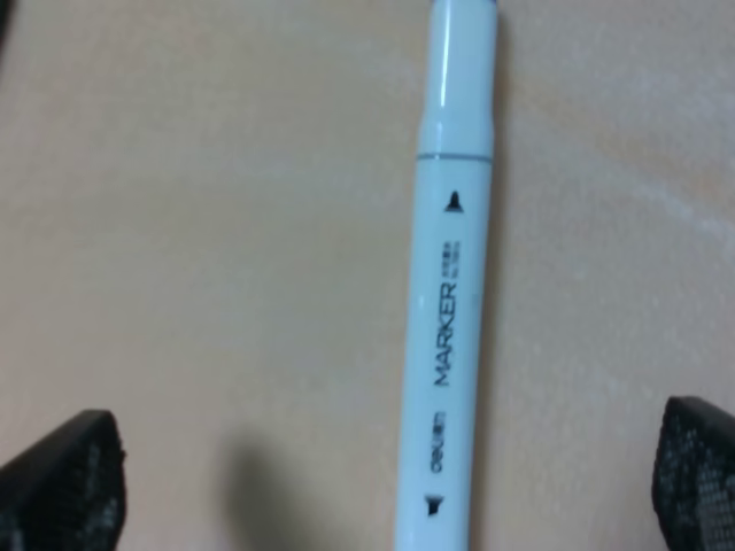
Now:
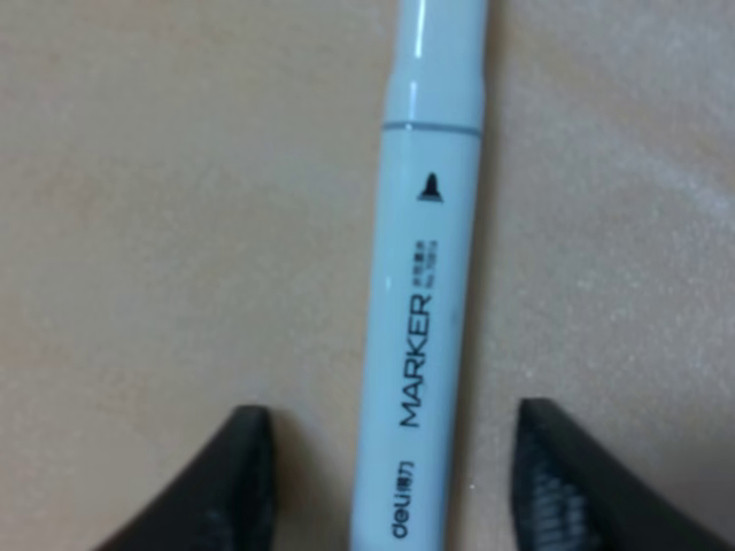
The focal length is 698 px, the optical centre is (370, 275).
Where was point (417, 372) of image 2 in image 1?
[447, 343]
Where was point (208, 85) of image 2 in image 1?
[284, 130]
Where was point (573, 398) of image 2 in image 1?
[573, 367]
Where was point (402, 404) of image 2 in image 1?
[436, 368]
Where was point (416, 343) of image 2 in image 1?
[445, 321]
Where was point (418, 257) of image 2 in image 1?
[446, 255]
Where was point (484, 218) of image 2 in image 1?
[497, 225]
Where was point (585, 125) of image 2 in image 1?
[575, 151]
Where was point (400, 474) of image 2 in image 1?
[435, 423]
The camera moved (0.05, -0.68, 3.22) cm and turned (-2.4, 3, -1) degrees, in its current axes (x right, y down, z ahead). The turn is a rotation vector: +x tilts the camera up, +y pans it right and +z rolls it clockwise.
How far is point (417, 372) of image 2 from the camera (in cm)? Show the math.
Match in image 1: (447, 343)
Lens distortion: small
Without the rotation = (447, 343) rotated by (2.4, -3, 1) degrees = (409, 314)
Shift in y = 314 − 372 = -58 px
Pixels from centre = 314 − 275 = 39 px
Depth = (focal length × move down − pixels from centre × move ahead) / shift = (698 × (-0.68) − 39 × 3.22) / (-58) = (-474.64 − 125.58) / (-58) = -600.22 / (-58) = 10.3 cm
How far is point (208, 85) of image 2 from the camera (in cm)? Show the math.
Match in image 1: (284, 130)
Lens distortion: small
Without the rotation = (284, 130) rotated by (2.4, -3, 1) degrees = (248, 96)
Shift in x = 248 − 208 = 40 px
Pixels from centre = 248 − 370 = -122 px
Depth = (focal length × move right − pixels from centre × move ahead) / shift = (698 × 0.05 − (-122) × 3.22) / 40 = (34.9 − (-392.84)) / 40 = 427.74 / 40 = 10.7 cm
